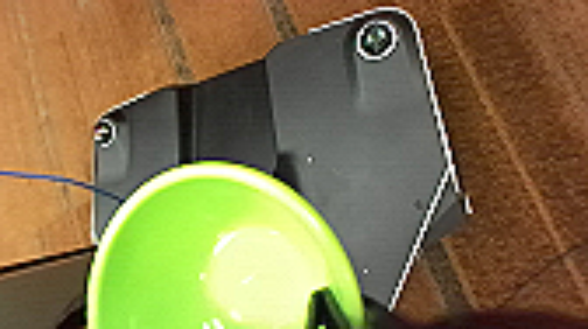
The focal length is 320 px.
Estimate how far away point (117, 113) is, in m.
0.636
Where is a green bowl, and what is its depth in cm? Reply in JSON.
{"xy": [218, 253], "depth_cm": 17.1}
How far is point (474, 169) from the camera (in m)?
0.630
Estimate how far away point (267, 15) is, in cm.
81.2
